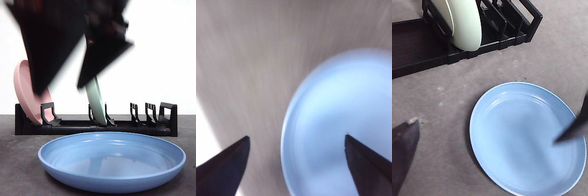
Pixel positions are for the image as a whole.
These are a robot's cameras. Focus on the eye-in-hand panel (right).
Teleop check — nudging the hand 20 centimetres forward, would it still be short of the plate located at (528, 138)? Return JSON. -> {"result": true}
Do the fingers need to come up or go down in the wrist cam's view to aim at the plate located at (528, 138)? Return JSON. -> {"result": "down"}
Need to know: does aligning with the plate located at (528, 138) require a leftward move of the jaws? Return JSON. -> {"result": false}
